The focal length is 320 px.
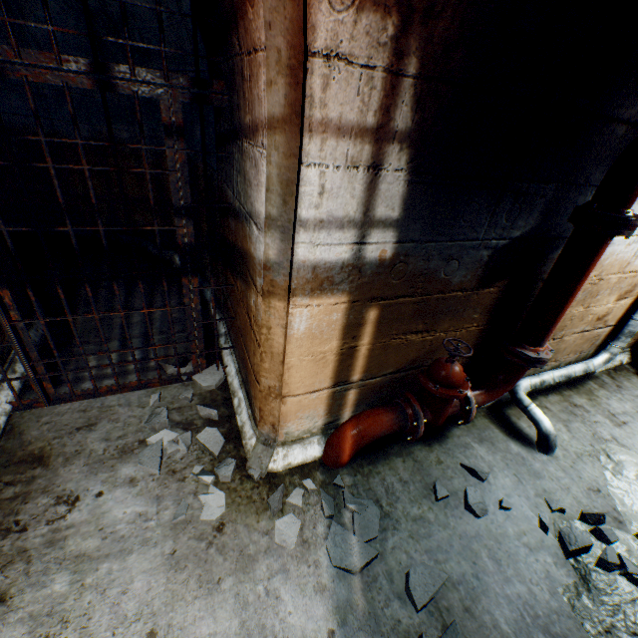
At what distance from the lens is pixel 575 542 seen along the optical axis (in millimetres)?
1956

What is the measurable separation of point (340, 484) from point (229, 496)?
0.72 m

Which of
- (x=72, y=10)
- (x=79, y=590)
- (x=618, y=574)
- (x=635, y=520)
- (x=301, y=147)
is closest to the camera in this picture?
(x=301, y=147)

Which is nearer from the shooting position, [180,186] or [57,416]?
[180,186]

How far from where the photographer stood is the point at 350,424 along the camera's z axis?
2258mm

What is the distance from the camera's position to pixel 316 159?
1261mm

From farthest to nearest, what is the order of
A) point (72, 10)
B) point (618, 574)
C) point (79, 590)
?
point (72, 10) → point (618, 574) → point (79, 590)

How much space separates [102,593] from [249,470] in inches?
35.5

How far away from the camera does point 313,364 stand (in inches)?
74.6

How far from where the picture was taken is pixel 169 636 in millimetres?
1480

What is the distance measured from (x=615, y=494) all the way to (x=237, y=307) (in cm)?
315

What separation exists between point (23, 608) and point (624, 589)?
3.12 meters

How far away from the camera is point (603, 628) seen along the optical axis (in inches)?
66.1

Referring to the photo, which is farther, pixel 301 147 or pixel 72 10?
pixel 72 10

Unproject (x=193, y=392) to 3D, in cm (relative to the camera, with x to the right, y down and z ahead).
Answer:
(-106, 62, 270)

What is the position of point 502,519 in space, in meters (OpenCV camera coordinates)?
(1.22, 1.33, 2.12)

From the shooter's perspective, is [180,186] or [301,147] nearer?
[301,147]

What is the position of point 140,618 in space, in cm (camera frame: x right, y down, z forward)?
(-85, 143, 152)

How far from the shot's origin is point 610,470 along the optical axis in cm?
254

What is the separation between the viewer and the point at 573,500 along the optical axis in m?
2.29

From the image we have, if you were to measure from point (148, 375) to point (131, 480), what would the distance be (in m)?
0.98

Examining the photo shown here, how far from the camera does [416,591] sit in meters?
1.70

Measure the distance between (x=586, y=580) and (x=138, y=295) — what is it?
15.1 feet
